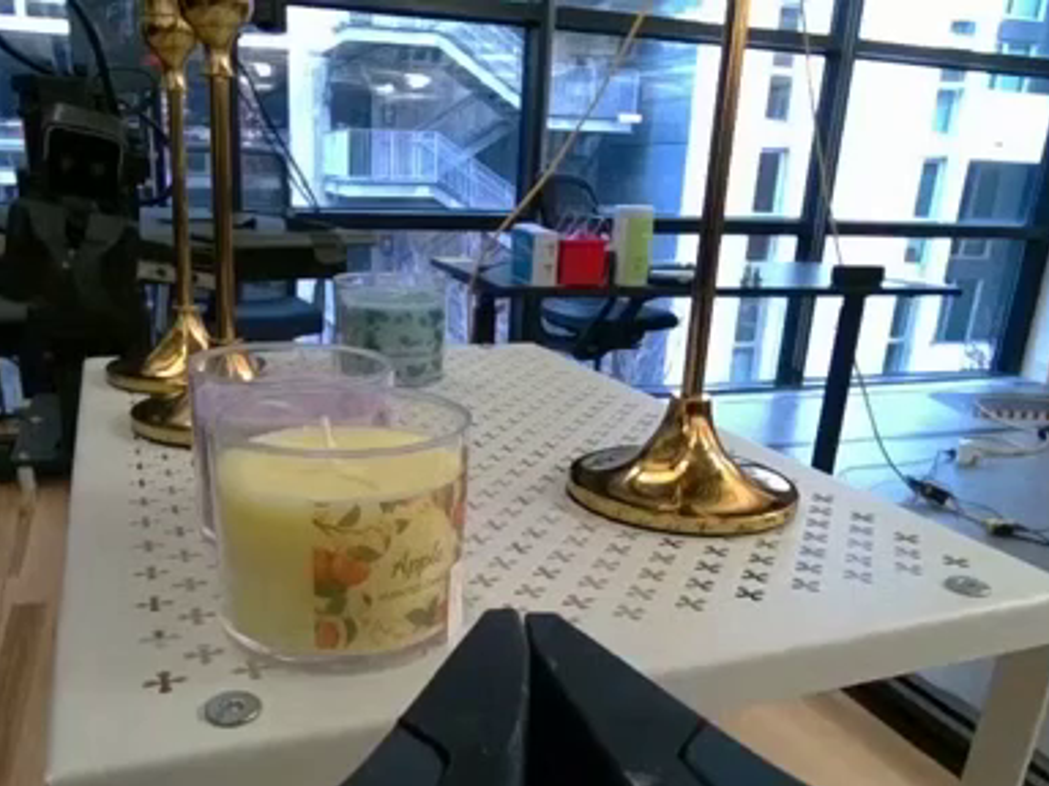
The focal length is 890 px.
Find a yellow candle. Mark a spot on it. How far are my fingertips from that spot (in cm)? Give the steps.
Where the fingertips would meet: pixel (537, 643), depth ≈ 10.9 cm
Yellow candle: pixel (340, 530), depth ≈ 15.6 cm
Forward = object depth − fingertip depth = 15.6 − 10.9 = 4.7 cm
Right of the fingertips ≈ -3.0 cm
Down from the fingertips ≈ -1.2 cm
Distance = √(forward² + right² + down²) = √(4.7² + (-3.0)² + (-1.2)²) = 5.7 cm
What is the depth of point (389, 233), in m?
3.839
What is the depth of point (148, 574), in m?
0.202
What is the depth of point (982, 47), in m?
4.404
